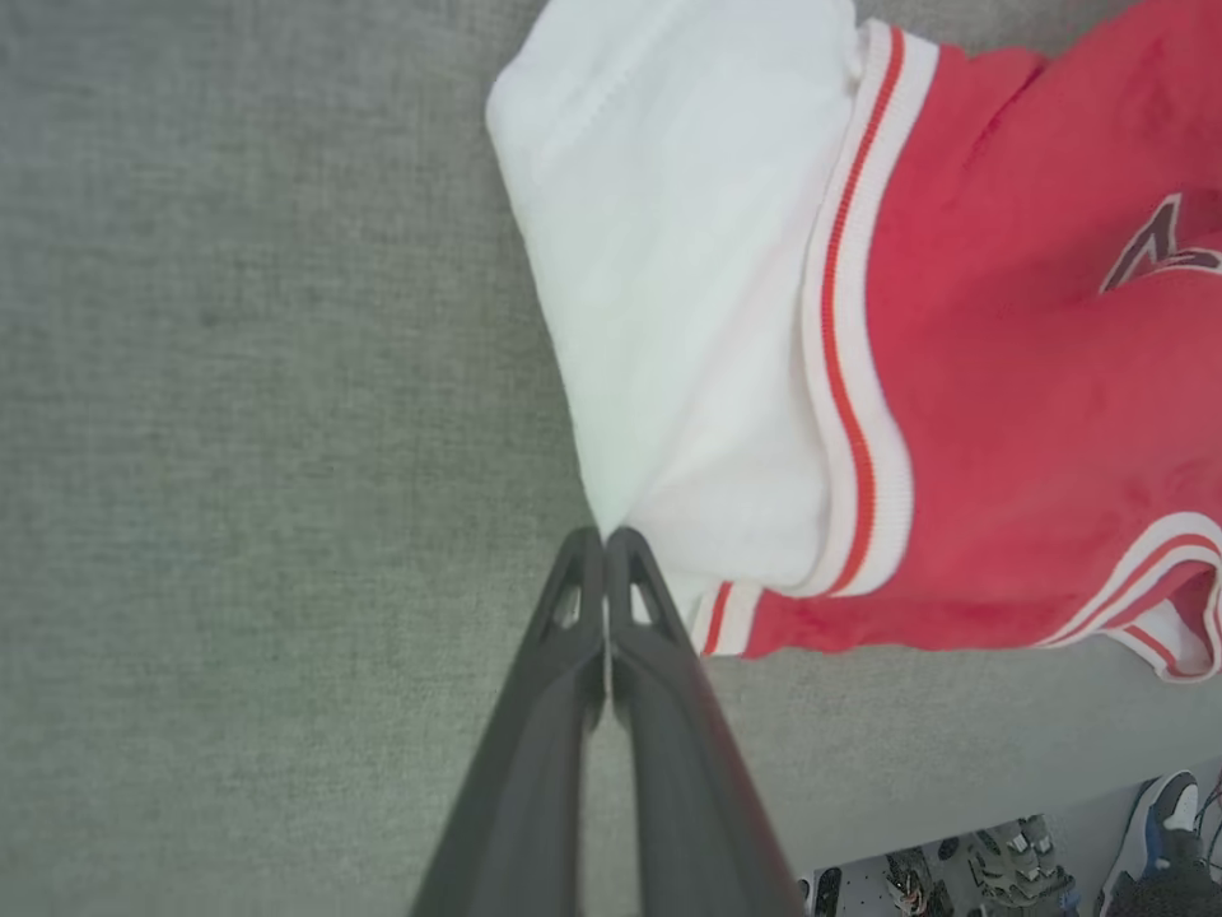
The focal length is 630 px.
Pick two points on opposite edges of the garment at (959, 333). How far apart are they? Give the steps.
True size ~ 14.0 cm
Edge pixels: (959, 49), (959, 648)
Apparent size = 648 - 49 = 599 px
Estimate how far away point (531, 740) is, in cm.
6.6
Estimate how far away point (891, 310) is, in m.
0.14
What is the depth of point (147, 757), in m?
0.12
